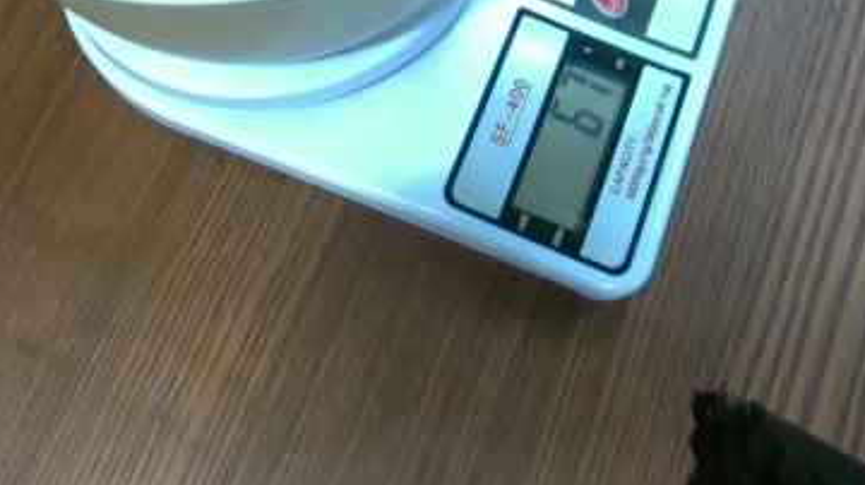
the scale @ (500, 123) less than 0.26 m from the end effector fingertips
yep
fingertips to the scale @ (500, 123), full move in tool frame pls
0.046 m to the right; 0.020 m down; 0.141 m forward
